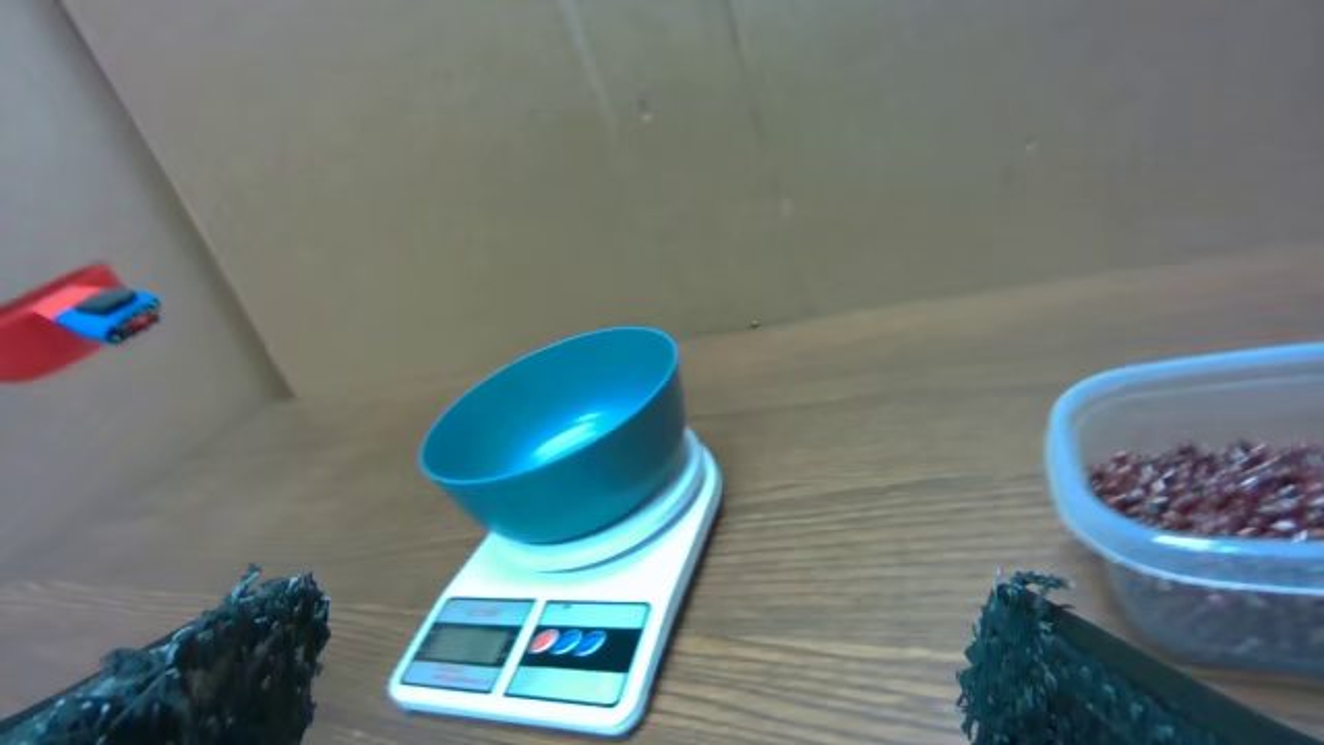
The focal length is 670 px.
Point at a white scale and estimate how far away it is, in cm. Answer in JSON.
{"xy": [540, 642], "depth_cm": 34.9}
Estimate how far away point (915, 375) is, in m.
0.489
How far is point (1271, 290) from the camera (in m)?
0.430
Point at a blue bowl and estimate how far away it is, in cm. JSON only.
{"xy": [559, 485], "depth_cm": 34.6}
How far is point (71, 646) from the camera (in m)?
0.570
